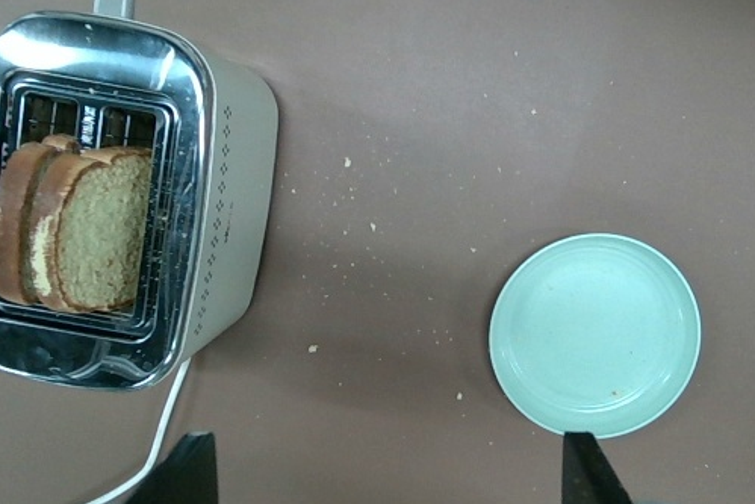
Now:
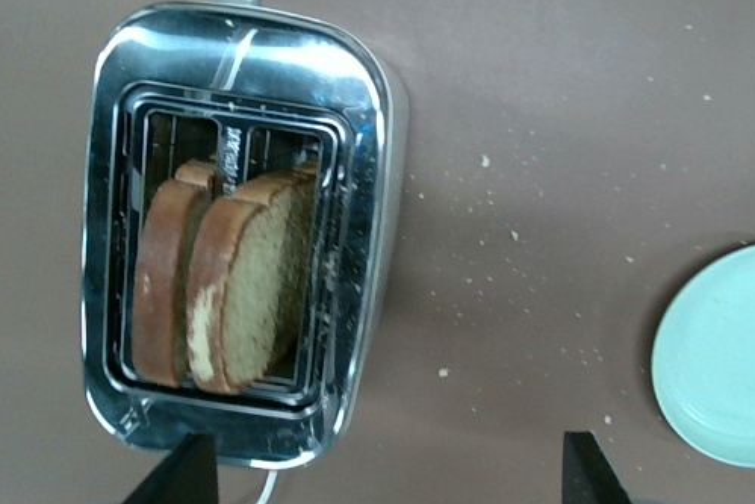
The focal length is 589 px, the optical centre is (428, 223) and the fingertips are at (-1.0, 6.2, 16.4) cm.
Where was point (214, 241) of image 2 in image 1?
[54, 182]
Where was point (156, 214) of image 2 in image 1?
[13, 162]
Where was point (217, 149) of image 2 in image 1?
[77, 123]
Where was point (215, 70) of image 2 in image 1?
[77, 62]
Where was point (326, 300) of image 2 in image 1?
[160, 246]
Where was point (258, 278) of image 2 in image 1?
[100, 221]
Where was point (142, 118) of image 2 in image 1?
[20, 98]
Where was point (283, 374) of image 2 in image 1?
[128, 310]
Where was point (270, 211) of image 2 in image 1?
[112, 169]
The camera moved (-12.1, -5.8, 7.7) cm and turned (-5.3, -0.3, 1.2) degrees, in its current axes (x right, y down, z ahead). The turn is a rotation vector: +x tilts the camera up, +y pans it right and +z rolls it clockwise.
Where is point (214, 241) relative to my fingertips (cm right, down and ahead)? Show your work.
In image 1: (54, 182)
Lens distortion: small
Without the rotation = (54, 182) rotated by (5.3, 0.3, -1.2) degrees = (53, 135)
Parallax in x = 53 - 214 = -161 px
Pixels from centre = 53 - 428 = -375 px
Depth = (focal length * move right - pixels from centre * move ahead) / parallax = (589 * (-12.1) - (-375) * 7.7) / (-161) = (-7126.9 - (-2887.5)) / (-161) = -4239.4 / (-161) = 26.3 cm
Right of the camera = (x - centre x) * depth / focal length = (214 - 428) * 26.3 / 589 = -9.6 cm
Down from the camera = (y - centre y) * depth / focal length = (241 - 223) * 26.3 / 589 = 0.8 cm
From the fingertips = (right, down, depth) - fingertips = (-9.6, 0.8, 26.3) - (-1.0, 6.2, 16.4) = (-8.6, -5.4, 9.9) cm
Between the fingers? no
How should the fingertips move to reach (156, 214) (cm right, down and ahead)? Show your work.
In image 1: (13, 162)
Lens distortion: small
Without the rotation = (13, 162) rotated by (5.3, 0.3, -1.2) degrees = (10, 115)
Parallax in x = 10 - 156 = -146 px
Pixels from centre = 10 - 428 = -418 px
Depth = (focal length * move right - pixels from centre * move ahead) / parallax = (589 * (-12.1) - (-418) * 7.7) / (-146) = (-7126.9 - (-3218.6)) / (-146) = -3908.3 / (-146) = 26.8 cm
Right of the camera = (x - centre x) * depth / focal length = (156 - 428) * 26.8 / 589 = -12.4 cm
Down from the camera = (y - centre y) * depth / focal length = (214 - 223) * 26.8 / 589 = -0.4 cm
From the fingertips = (right, down, depth) - fingertips = (-12.4, -0.4, 26.8) - (-1.0, 6.2, 16.4) = (-11.4, -6.6, 10.4) cm
Between the fingers? no
